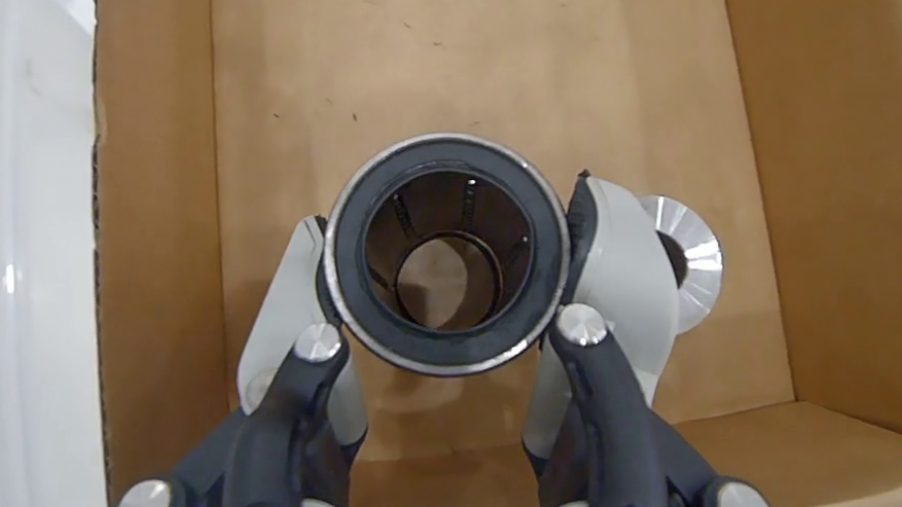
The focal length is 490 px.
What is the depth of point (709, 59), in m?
0.195
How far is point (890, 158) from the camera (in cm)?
13.8
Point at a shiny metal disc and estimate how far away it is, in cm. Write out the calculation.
Pixel: (689, 245)
Edge pixels: (673, 200), (706, 316)
Size in the image = sqrt((706 - 673)^2 + (316 - 200)^2) = 121 px
Physical size ≈ 3.3 cm
Distance from the camera = focal length * physical size / size in the image = 490 * 3.3 / 121 = 13.4 cm
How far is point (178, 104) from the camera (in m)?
0.149
